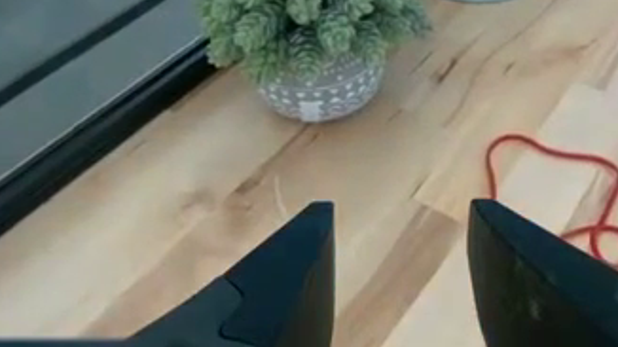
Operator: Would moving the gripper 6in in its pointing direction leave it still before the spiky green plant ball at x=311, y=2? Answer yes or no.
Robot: Yes
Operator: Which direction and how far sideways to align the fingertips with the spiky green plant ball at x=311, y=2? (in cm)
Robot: 3.2cm left
